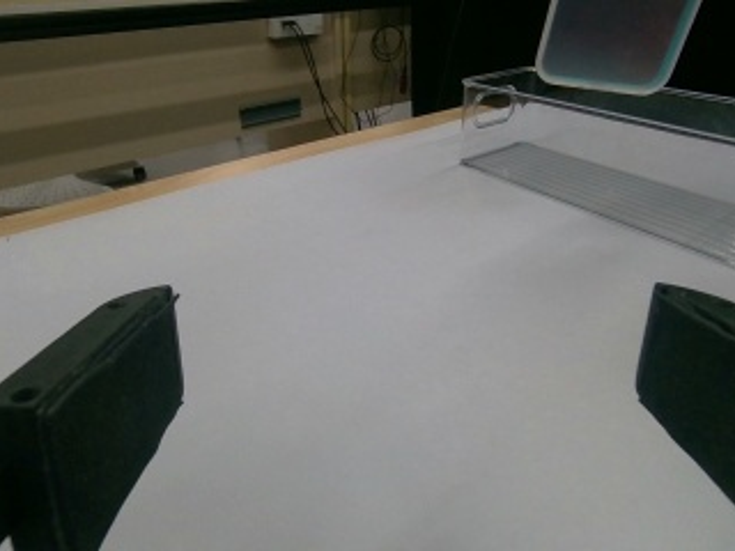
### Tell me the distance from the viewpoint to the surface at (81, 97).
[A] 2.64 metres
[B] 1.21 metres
[B]

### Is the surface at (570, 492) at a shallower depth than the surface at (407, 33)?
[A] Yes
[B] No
[A]

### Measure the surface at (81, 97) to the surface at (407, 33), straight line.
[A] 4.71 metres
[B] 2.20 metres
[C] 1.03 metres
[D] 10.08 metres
[C]

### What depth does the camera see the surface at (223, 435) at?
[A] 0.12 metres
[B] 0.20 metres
[B]

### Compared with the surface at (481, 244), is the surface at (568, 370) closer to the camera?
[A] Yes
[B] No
[A]

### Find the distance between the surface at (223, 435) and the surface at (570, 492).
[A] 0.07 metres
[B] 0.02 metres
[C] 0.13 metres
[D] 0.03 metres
[C]

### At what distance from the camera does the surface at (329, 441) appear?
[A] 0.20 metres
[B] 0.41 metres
[A]

